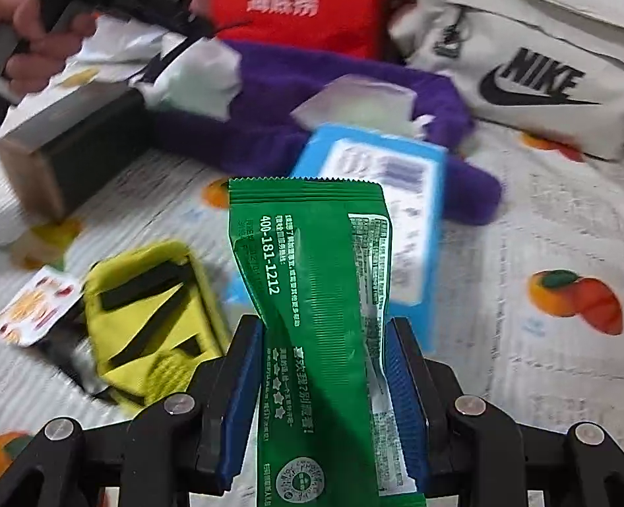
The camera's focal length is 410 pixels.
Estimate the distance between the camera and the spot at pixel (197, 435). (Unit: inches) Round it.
3 inches.

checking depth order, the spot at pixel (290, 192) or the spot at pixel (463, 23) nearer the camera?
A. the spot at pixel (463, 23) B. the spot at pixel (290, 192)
B. the spot at pixel (290, 192)

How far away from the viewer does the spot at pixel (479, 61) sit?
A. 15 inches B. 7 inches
A. 15 inches

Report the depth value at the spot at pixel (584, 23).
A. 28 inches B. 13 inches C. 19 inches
B. 13 inches

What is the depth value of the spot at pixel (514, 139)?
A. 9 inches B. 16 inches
B. 16 inches

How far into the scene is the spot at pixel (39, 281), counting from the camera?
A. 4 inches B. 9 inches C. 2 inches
B. 9 inches

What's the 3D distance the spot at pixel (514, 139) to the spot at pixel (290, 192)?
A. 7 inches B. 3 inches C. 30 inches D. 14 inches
D. 14 inches

